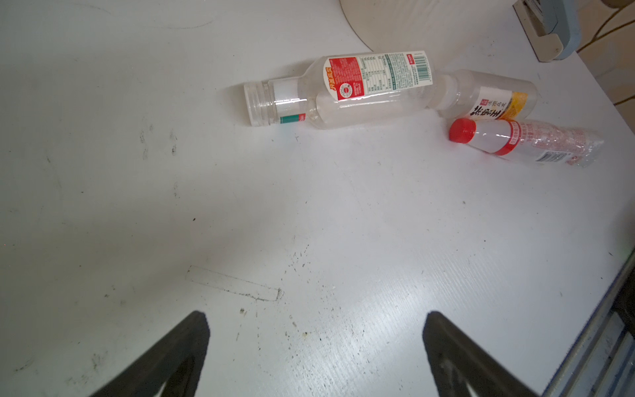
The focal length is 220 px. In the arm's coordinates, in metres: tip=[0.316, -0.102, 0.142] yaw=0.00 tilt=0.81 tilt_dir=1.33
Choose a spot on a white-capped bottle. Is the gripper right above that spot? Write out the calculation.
White-capped bottle: at (475, 95)
Where the gripper would land: (282, 298)
Gap right in the picture ≈ 0.227 m
Gap up in the picture ≈ 0.219 m
Picture right, in the arm's axes = (cos(yaw), sin(yaw)) = (cos(0.00), sin(0.00)) = (1.000, 0.000)
Picture up, in the arm's axes = (-sin(yaw), cos(yaw)) = (0.000, 1.000)
Move = gap right × picture right + gap up × picture up = 0.227 × (1.000, 0.000) + 0.219 × (0.000, 1.000) = (0.227, 0.219) m
Goal = tip + move = (0.316, -0.102) + (0.227, 0.219) = (0.543, 0.117) m
Length of the move = √(0.227² + 0.219²) = 0.315 m
Lined up (within 0.02 m)? 0.315 ≥ 0.02, so no
